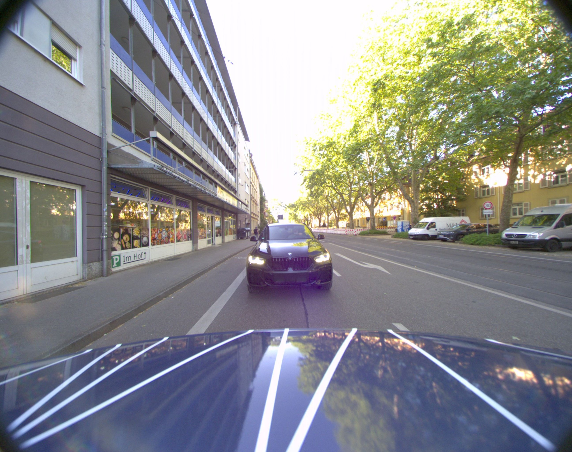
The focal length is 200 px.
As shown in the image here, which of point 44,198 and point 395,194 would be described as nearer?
point 44,198

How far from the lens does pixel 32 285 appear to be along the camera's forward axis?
4.16m

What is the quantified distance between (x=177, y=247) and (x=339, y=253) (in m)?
8.91

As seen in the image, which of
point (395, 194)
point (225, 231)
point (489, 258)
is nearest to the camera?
point (489, 258)

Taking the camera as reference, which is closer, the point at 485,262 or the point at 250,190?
the point at 485,262

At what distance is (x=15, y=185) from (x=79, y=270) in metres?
2.24

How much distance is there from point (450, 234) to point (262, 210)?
4731cm

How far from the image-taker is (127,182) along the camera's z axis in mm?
6685

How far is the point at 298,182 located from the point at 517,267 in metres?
73.7

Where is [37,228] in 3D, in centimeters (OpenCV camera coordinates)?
(-533, 0, 430)

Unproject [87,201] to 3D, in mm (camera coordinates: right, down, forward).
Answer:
(-5215, -709, 5255)

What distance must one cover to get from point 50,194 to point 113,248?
7.11ft

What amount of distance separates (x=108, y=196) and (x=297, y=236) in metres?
5.88

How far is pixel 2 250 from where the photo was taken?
12.3 ft

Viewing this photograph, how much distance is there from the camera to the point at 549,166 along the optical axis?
20.7 metres

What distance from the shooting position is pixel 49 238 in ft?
14.8

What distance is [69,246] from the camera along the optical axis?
494 centimetres

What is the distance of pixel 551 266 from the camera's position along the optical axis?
7481mm

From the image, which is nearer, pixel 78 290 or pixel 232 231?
pixel 78 290

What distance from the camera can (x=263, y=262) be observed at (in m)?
4.16

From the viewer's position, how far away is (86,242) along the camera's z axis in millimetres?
5215

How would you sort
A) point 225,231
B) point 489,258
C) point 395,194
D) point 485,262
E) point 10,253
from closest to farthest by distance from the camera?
point 10,253 → point 485,262 → point 489,258 → point 225,231 → point 395,194

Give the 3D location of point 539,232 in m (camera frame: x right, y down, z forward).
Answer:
(13.74, 0.22, 10.94)
